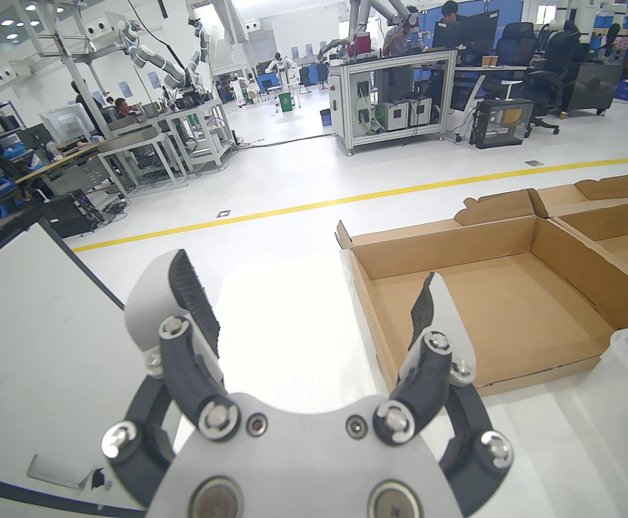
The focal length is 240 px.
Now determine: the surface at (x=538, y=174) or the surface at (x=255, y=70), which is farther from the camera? That's the surface at (x=255, y=70).
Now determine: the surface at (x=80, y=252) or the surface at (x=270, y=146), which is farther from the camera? That's the surface at (x=270, y=146).
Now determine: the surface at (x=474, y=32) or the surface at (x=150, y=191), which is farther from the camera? That's the surface at (x=150, y=191).
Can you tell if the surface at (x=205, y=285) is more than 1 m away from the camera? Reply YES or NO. YES
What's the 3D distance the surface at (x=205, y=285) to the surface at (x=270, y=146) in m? Around 3.08 m, point to point.
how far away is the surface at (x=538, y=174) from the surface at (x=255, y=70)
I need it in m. I get 6.73 m.
